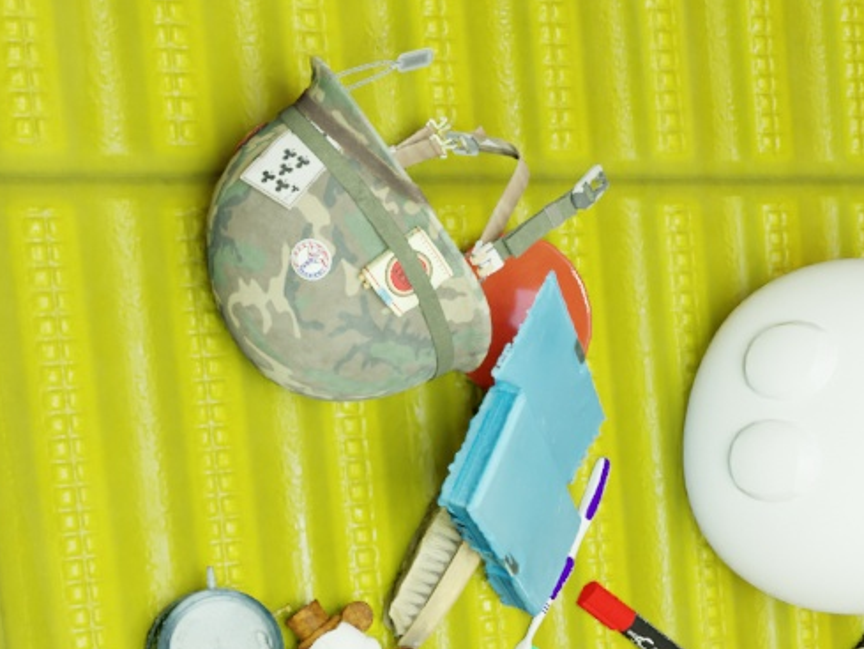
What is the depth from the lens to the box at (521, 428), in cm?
111.7
